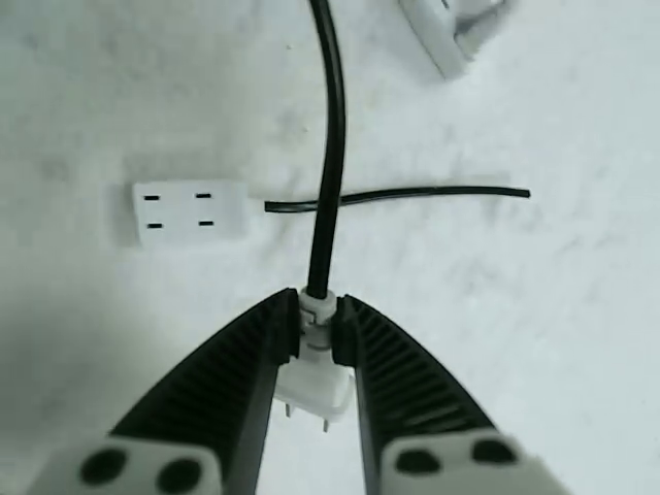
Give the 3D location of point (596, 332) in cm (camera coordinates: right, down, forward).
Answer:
(13.2, 4.4, 24.2)

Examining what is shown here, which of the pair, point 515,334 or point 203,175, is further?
point 515,334

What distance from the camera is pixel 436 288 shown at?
23.0 centimetres

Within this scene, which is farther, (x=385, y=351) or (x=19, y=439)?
(x=19, y=439)

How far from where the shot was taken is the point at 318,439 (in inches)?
9.02

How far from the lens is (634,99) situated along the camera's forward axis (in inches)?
9.10

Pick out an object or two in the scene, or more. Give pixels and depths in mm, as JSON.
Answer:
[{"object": "white outlet block", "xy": [191, 211], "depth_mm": 212}, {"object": "white two-prong plug", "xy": [317, 385], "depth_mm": 143}]

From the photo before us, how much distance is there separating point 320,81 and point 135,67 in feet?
0.264

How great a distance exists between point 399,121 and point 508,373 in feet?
0.454

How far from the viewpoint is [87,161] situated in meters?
0.205

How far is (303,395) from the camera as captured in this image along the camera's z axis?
0.145 metres

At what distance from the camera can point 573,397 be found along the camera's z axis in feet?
0.800

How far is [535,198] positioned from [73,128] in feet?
0.708

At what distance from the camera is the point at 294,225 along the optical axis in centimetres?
21.8

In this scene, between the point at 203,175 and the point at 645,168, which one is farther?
the point at 645,168

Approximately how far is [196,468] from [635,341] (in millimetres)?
248

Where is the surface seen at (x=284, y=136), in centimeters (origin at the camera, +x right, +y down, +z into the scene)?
(-2.6, -5.1, 21.3)

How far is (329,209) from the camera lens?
0.132m
